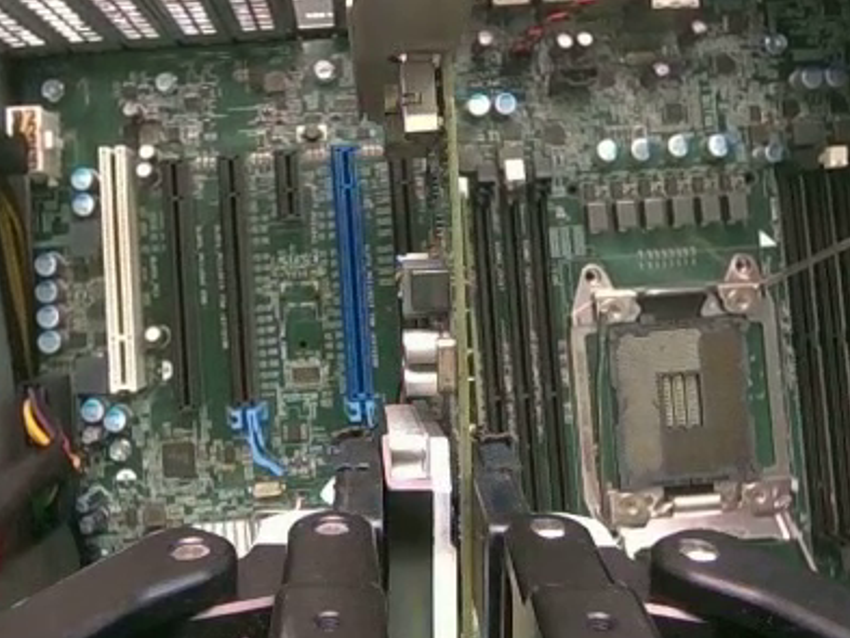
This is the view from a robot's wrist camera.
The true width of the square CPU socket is 5 centimeters.
